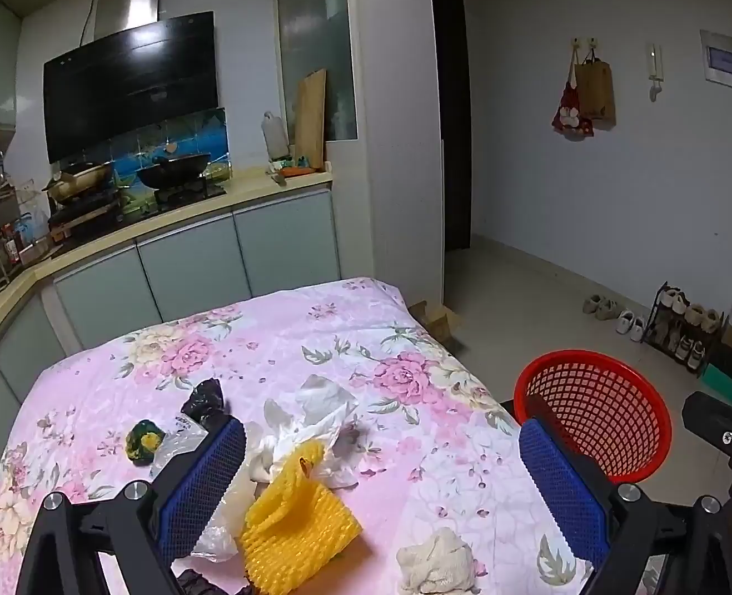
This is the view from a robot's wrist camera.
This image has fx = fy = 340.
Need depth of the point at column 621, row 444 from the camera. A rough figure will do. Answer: around 0.34 meters
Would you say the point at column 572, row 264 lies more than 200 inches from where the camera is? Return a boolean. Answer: false
